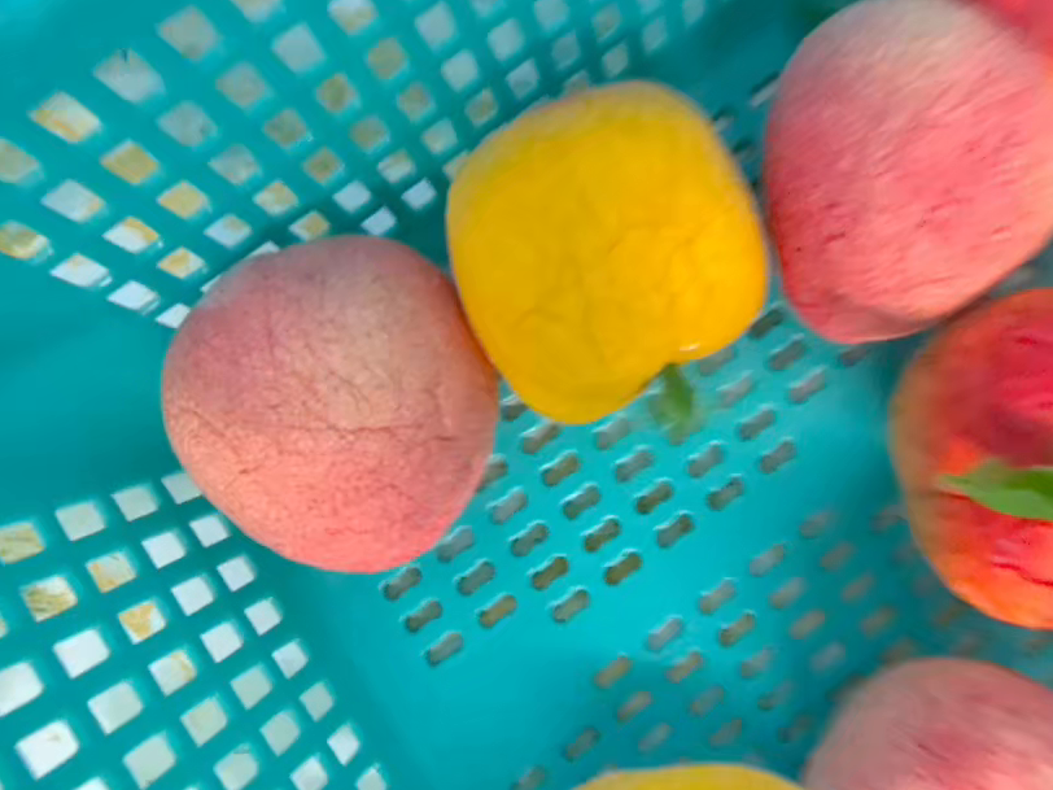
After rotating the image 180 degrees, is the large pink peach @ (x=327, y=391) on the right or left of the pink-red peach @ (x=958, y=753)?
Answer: Right
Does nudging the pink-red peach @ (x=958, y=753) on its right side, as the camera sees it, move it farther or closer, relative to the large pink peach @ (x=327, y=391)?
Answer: Closer
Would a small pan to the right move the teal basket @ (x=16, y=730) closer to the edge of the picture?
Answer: Yes
